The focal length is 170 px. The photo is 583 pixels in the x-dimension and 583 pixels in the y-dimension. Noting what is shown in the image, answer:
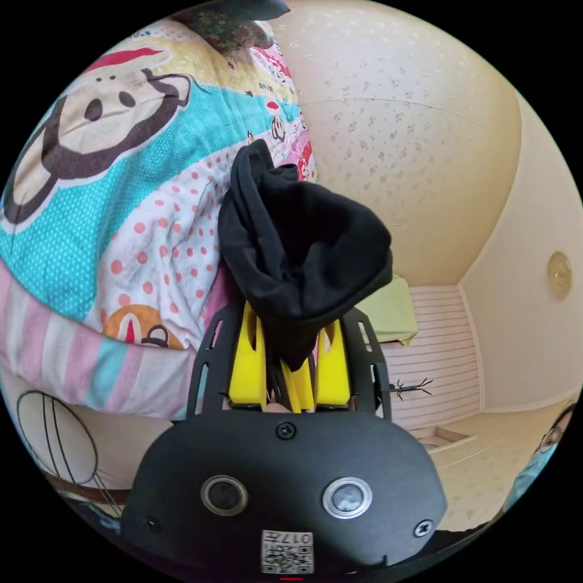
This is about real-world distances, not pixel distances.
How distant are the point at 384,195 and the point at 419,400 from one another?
8.058ft

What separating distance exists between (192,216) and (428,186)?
6.038 feet

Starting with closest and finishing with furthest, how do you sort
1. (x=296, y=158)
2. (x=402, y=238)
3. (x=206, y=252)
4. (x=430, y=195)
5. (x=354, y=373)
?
(x=354, y=373) → (x=206, y=252) → (x=296, y=158) → (x=430, y=195) → (x=402, y=238)

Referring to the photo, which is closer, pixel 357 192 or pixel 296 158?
pixel 296 158

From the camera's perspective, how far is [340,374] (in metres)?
0.070

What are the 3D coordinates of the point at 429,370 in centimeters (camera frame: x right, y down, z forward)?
(182.2, 98.3, 176.8)

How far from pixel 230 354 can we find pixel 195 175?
0.184 m

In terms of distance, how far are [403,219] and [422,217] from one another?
22.1 cm

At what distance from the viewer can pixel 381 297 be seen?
2.040 metres

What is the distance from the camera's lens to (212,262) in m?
0.158

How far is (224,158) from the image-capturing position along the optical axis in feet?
0.589

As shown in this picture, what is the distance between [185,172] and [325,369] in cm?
20.7

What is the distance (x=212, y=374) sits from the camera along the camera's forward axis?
0.069m

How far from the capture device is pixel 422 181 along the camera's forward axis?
103.9 cm

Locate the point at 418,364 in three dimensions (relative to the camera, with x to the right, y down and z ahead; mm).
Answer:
(1679, 899, 1853)

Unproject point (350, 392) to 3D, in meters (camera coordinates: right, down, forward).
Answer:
(0.023, 0.040, 0.064)

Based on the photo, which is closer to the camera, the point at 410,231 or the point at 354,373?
the point at 354,373

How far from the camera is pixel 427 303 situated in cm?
214.0

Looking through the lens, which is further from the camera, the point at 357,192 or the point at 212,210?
the point at 357,192

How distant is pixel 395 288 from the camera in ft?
6.805

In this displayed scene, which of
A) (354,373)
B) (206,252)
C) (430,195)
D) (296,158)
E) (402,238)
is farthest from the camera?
(402,238)

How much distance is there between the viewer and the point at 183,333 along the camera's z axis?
11.7cm

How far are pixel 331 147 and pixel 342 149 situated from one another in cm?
8.6
